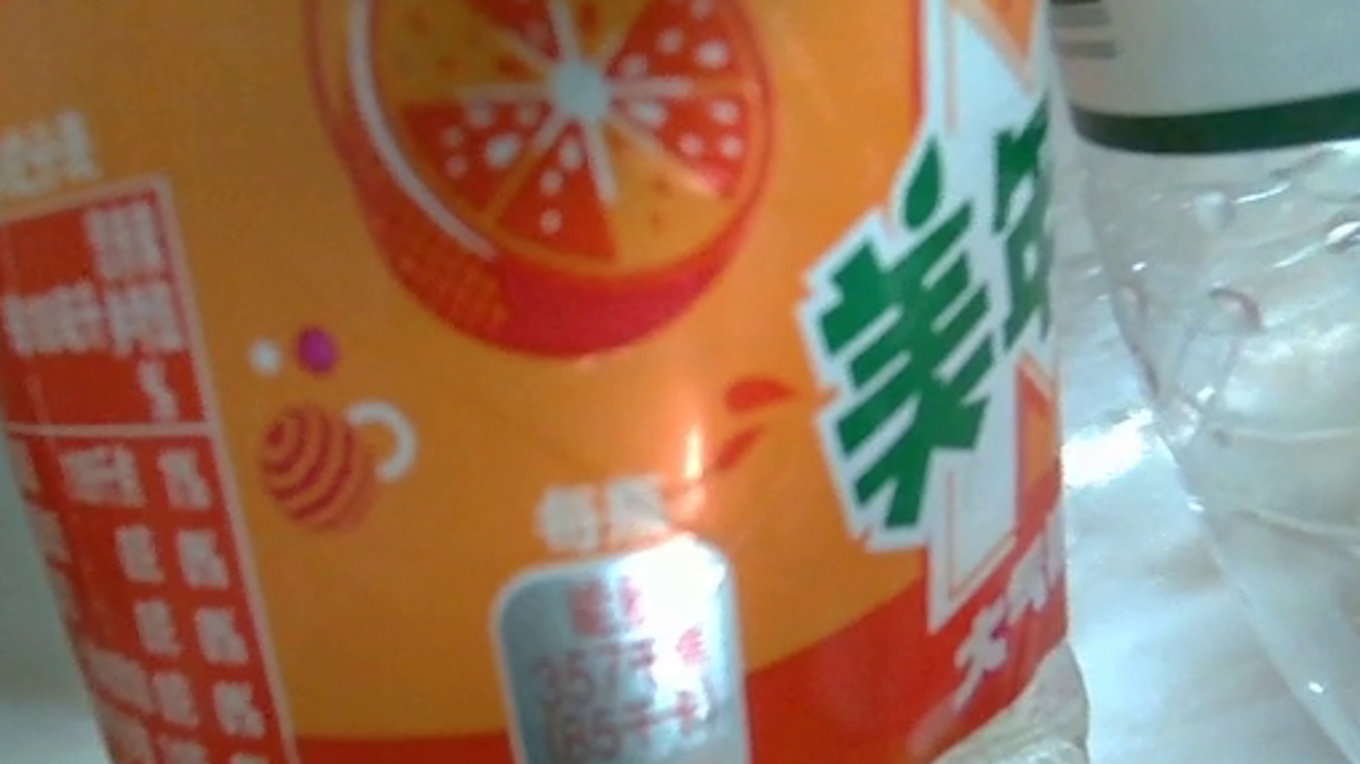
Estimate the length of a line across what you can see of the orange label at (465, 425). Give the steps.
Actual size ≈ 4.8 cm
Edge pixels: (9, 440), (1050, 407)
Size in the image = √((1050 − 9)² + (440 − 407)²) = 1042 px
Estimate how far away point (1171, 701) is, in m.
0.114
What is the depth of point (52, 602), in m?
0.104
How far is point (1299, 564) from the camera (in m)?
0.106
